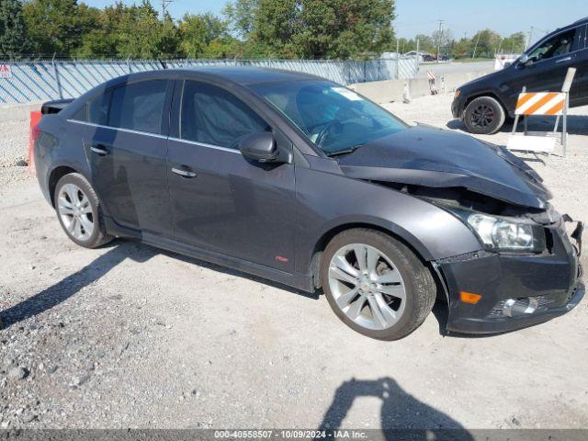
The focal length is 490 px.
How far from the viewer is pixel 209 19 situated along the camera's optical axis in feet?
223

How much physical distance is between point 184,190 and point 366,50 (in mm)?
38490

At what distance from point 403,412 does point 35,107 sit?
53.1 ft

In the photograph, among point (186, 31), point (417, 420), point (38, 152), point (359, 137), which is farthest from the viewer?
point (186, 31)

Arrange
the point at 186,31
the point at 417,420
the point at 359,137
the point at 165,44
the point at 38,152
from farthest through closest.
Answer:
the point at 186,31, the point at 165,44, the point at 38,152, the point at 359,137, the point at 417,420

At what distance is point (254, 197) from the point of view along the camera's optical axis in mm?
3438

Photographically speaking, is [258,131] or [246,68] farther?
[246,68]

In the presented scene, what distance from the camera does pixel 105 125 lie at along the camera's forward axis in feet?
14.3

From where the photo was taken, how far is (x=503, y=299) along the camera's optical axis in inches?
115

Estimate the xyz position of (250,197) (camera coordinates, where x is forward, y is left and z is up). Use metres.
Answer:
(3.46, 0.31, 0.16)

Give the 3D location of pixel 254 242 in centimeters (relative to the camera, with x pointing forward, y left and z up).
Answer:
(356, 29, -16)

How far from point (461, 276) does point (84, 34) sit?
169 ft

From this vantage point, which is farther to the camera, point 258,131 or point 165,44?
point 165,44

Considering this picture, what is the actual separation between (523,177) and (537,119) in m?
11.2

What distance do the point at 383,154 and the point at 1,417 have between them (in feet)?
8.93

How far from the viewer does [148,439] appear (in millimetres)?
2477

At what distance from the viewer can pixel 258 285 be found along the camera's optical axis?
13.4 ft

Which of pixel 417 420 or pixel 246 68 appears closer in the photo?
pixel 417 420

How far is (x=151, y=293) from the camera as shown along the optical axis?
3.99 meters

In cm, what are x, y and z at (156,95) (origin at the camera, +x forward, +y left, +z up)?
(406, 113, 103)

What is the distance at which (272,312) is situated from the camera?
12.1ft

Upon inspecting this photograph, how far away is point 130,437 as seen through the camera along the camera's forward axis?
98.0 inches

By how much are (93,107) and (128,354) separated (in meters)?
2.45
